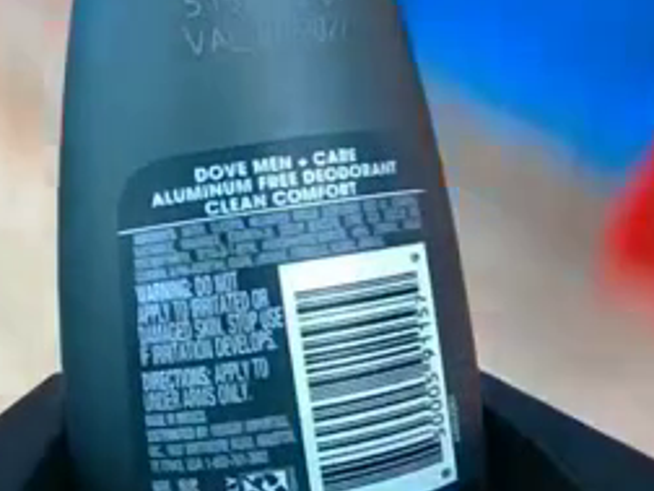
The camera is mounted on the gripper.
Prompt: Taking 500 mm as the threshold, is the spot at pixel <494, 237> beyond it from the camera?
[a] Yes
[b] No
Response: [b] No

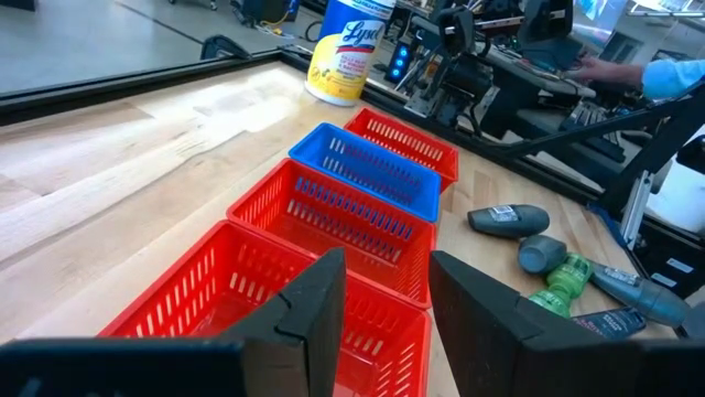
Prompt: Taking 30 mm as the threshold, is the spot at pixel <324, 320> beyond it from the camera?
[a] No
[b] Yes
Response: [b] Yes

